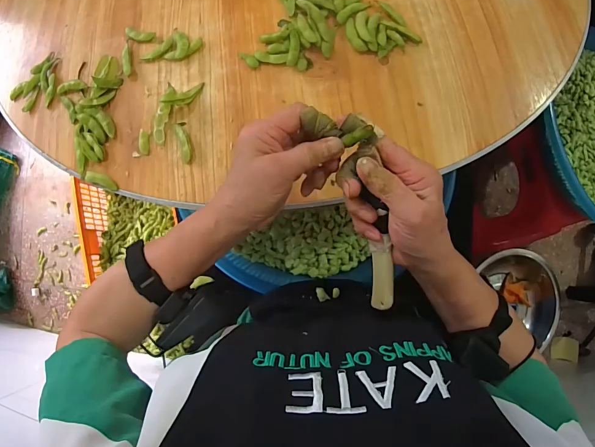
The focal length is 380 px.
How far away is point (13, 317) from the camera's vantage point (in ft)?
4.040

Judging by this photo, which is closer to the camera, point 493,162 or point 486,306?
point 486,306

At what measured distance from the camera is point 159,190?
15.82 inches

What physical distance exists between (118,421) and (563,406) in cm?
36.5

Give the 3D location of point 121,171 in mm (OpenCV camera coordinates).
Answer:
(-205, -60, 405)

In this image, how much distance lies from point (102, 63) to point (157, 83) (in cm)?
8.5

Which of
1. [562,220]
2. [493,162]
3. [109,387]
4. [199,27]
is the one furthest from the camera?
[493,162]

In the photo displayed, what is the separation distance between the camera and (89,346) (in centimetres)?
28.5

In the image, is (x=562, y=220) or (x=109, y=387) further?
(x=562, y=220)

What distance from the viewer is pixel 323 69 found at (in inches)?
15.83

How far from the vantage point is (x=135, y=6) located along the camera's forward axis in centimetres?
42.1

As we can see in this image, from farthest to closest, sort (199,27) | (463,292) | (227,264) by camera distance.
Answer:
(227,264) → (199,27) → (463,292)

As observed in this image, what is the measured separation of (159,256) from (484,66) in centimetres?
42.4

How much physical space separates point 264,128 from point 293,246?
0.314 metres

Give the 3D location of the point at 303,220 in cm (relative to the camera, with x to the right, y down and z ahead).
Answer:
(1.0, -0.5, 59.2)

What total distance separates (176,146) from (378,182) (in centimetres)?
23.6

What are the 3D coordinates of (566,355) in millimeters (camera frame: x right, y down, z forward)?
(930, 460, 999)

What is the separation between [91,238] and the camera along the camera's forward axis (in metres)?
0.982

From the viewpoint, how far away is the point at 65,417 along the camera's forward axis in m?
0.205

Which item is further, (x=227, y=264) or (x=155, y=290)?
(x=227, y=264)

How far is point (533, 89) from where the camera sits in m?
0.389

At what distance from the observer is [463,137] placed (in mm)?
388

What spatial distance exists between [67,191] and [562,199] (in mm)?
1527
